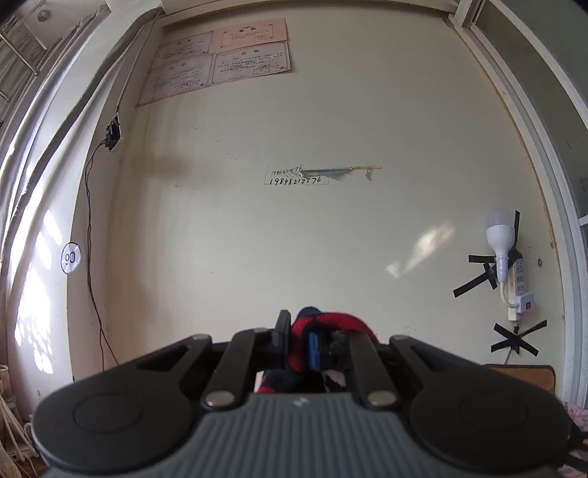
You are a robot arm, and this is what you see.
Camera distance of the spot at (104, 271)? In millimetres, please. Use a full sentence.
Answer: Along the camera's viewing axis, the spot at (104, 271) is 613 millimetres out.
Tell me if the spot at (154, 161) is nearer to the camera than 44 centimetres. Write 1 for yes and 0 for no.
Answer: 0
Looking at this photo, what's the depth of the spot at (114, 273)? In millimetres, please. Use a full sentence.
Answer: Along the camera's viewing axis, the spot at (114, 273) is 626 millimetres out.
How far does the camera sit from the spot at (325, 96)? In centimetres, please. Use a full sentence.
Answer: From the viewpoint of this photo, the spot at (325, 96) is 71.9 centimetres away.
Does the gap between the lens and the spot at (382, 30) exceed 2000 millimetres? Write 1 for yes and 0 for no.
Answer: 0
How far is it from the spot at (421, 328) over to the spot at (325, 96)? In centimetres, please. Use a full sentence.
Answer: The straight-line distance between the spot at (421, 328) and the spot at (325, 96) is 67.9 centimetres.
